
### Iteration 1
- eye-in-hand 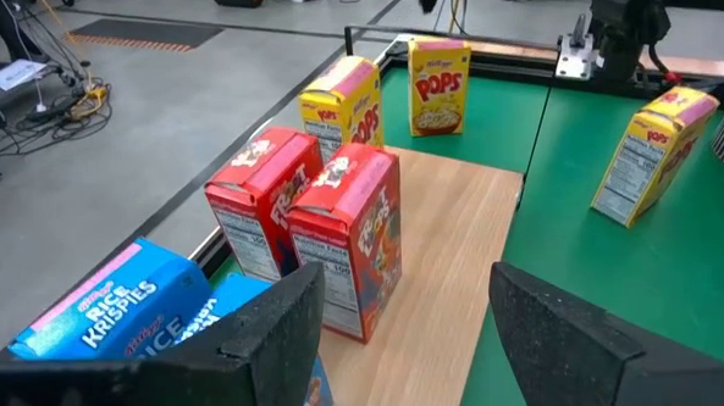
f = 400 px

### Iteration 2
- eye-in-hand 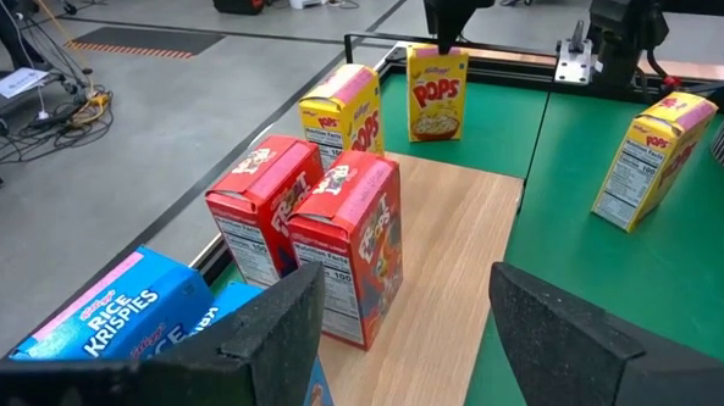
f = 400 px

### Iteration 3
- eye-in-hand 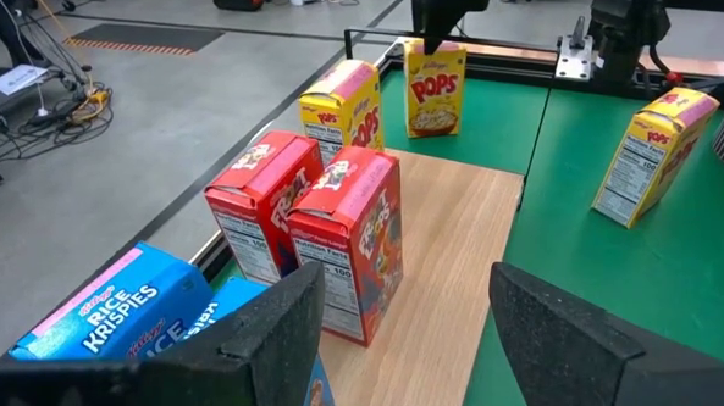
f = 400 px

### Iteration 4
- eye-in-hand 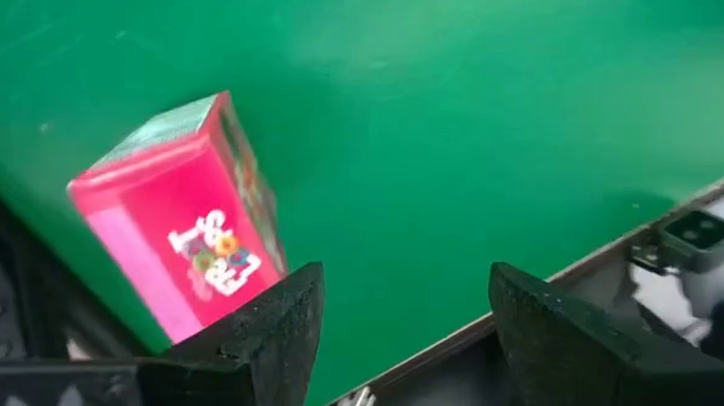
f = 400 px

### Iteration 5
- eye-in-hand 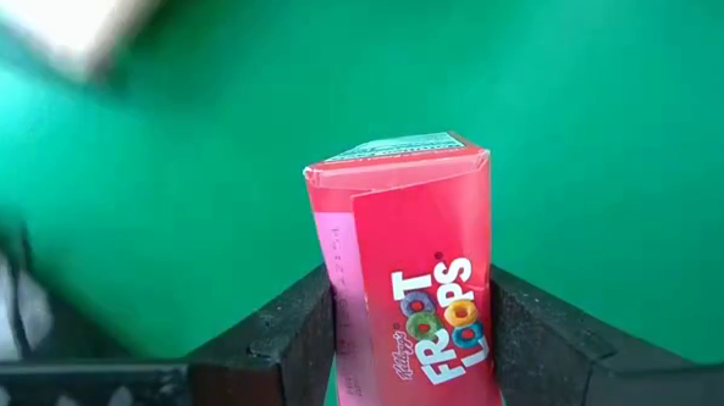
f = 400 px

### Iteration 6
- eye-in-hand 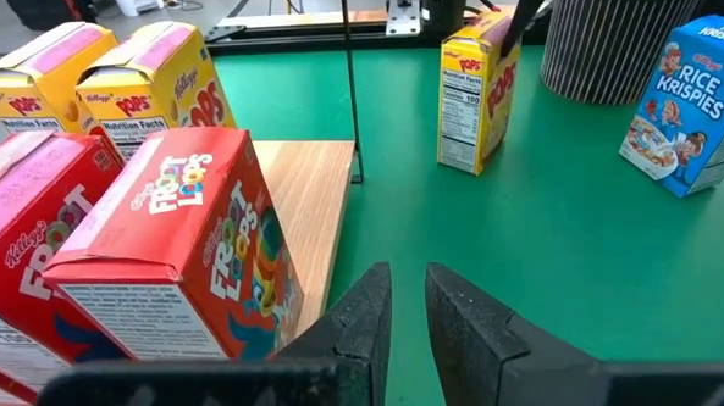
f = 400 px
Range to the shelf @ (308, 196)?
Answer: 30.9 cm
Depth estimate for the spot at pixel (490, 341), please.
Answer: 6.2 cm
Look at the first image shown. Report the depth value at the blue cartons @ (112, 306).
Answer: 17.8 cm
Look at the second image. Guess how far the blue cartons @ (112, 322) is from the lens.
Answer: 17.6 cm
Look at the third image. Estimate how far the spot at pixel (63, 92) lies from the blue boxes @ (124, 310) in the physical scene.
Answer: 345.5 cm
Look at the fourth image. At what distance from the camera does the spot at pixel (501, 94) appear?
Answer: 28.0 cm
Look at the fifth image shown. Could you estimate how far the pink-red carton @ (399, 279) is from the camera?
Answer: 8.2 cm
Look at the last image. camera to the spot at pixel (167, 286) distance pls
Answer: 11.4 cm
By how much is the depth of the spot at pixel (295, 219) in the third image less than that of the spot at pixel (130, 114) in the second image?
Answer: 241.9 cm
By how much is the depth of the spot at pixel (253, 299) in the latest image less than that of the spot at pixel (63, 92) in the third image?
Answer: 269.1 cm
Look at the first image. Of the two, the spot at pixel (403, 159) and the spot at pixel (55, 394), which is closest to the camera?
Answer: the spot at pixel (55, 394)
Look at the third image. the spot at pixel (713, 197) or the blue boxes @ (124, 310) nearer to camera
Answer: the blue boxes @ (124, 310)
